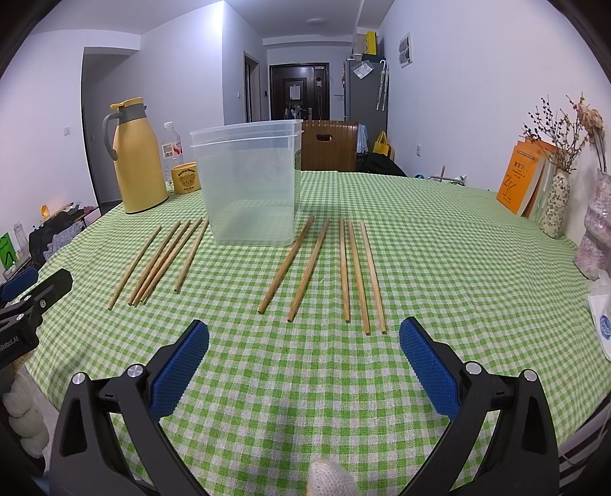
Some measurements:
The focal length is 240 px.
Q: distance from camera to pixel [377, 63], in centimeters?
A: 219.0cm
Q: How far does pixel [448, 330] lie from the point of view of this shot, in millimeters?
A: 200mm
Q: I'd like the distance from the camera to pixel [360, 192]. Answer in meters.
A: 0.559m
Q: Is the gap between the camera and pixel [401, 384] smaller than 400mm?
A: Yes
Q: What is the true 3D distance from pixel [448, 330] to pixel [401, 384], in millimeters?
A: 85mm
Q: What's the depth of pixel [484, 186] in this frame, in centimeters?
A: 86.3cm
